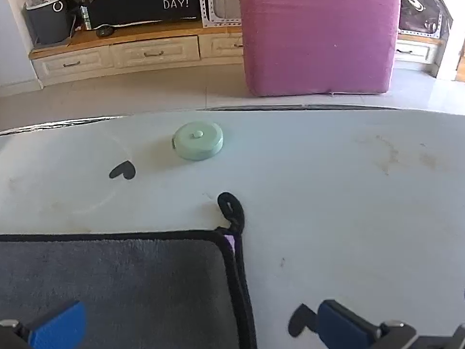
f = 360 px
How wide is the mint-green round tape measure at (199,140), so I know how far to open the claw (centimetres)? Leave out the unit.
5.2
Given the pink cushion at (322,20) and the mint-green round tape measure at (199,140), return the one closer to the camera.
mint-green round tape measure
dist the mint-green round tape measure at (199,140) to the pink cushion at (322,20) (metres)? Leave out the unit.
1.357
